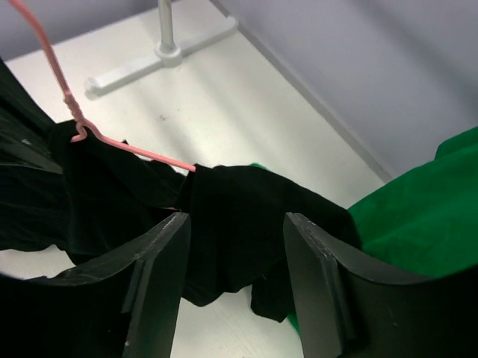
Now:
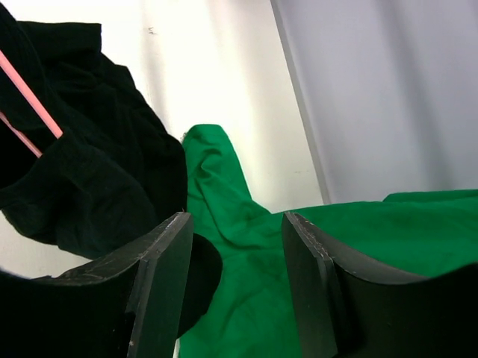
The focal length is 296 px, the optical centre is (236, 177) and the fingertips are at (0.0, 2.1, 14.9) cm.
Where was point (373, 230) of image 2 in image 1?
[438, 192]
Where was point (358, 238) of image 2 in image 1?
[428, 205]
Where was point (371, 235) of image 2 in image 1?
[438, 197]
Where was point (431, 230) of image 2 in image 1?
out of view
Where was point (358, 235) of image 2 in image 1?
[427, 202]
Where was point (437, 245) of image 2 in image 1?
out of view
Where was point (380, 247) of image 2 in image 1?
[452, 206]
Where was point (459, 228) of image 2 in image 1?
out of view
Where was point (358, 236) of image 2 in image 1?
[427, 203]
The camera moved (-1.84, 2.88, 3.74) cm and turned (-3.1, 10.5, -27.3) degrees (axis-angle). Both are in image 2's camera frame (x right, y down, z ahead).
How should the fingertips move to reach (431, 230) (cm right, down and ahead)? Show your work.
Match in image 1: out of view, so can't triangulate
Estimated depth ≈ 30.8 cm
Right of the camera ≈ 20.6 cm
Down from the camera ≈ 5.6 cm
Offset = (right, down, depth) − fingertips = (20.6, 5.6, 30.8) − (0.0, 2.1, 14.9) = (20.6, 3.5, 15.9) cm
Would the fingertips close on that exact spot? no
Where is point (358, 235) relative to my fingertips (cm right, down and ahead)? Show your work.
Match in image 1: (427, 202)
Lens distortion: small
Corrected for the turn = (427, 202) rotated by (3.1, -10.5, 27.3) degrees = (333, 250)
Disparity in x = 333 − 358 = -25 px
Pixels from centre = 333 − 236 = 97 px
Depth = (focal length × move right − pixels from centre × move ahead) ÷ disparity = (296 × (-1.84) − 97 × 3.74) ÷ (-25) = (-544.64 − 362.78) ÷ (-25) = -907.42 ÷ (-25) = 36.3 cm
Right of the camera ≈ 15.2 cm
Down from the camera ≈ 7.1 cm
Offset = (right, down, depth) − fingertips = (15.2, 7.1, 36.3) − (0.0, 2.1, 14.9) = (15.2, 5.0, 21.4) cm
Would the fingertips close on that exact spot? no
